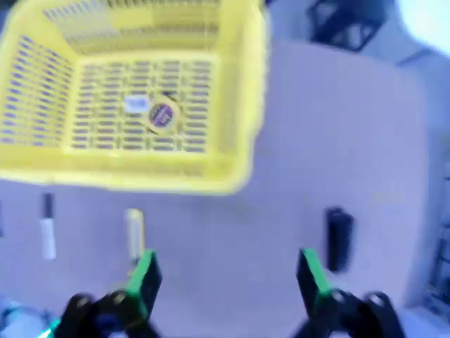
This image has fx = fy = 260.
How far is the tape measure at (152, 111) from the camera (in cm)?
42.1
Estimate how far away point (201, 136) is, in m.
0.416
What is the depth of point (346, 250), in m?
0.393
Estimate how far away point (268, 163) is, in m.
0.428
